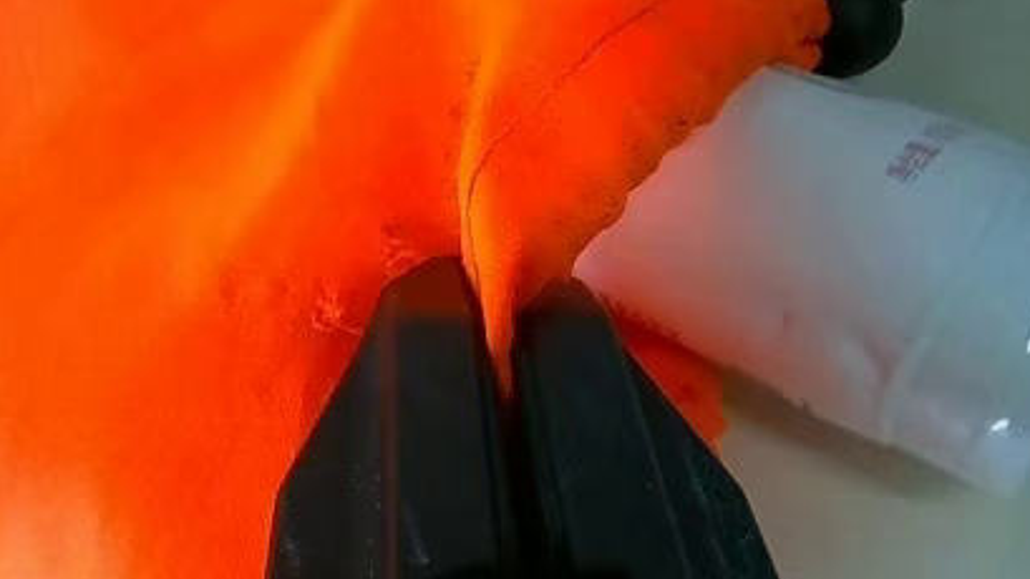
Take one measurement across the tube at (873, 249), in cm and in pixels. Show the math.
True size ~ 3.8 cm
Endpoints: (791, 401), (946, 116)
Size in the image = sqrt((946 - 791)**2 + (401 - 116)**2) = 324 px
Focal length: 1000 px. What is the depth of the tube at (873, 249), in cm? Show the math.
Distance from the camera = focal length * true size / size in the image = 1000 * 3.8 / 324 = 11.7 cm
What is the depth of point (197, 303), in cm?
10.5
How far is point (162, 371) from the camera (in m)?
0.102
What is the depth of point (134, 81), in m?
0.138
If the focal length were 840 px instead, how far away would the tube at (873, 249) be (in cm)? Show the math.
Distance from the camera = focal length * true size / size in the image = 840 * 3.8 / 324 = 9.9 cm
